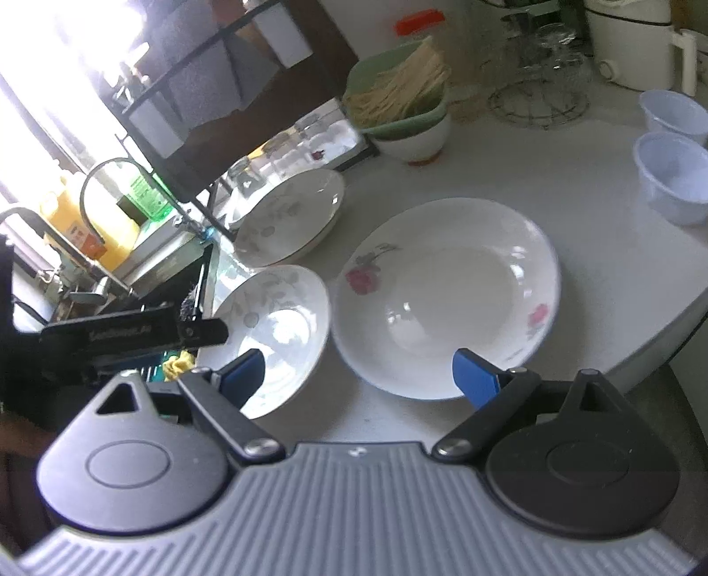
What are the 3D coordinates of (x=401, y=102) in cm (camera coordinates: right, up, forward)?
(5.5, 20.3, 33.9)

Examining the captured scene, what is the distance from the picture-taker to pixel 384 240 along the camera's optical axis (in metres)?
0.307

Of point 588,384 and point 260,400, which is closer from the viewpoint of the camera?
point 588,384

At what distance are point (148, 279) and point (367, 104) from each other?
1.952ft

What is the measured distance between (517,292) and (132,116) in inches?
20.11

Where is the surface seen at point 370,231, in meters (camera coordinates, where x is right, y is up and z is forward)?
(0.018, 0.050, 0.369)

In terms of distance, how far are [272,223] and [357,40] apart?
1.183ft

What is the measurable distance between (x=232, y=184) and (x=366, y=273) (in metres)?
0.378

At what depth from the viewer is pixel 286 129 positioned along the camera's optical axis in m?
0.478

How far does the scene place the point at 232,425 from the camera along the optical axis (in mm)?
61

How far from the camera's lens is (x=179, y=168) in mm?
452

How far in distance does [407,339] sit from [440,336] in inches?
1.08

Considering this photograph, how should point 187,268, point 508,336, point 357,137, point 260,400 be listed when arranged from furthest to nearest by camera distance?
point 187,268 > point 357,137 > point 260,400 > point 508,336

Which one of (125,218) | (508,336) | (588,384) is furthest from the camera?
(125,218)

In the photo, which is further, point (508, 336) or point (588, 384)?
point (508, 336)

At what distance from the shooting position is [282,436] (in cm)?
26.0

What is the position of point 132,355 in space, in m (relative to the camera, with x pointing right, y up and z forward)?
(-0.117, -0.043, 0.135)

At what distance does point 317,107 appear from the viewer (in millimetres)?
465

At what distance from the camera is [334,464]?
0.165ft

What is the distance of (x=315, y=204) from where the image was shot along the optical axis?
45.0 centimetres

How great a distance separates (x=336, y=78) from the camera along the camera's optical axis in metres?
0.437

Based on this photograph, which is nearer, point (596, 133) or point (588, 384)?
point (588, 384)

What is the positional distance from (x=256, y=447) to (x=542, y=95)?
1.819ft
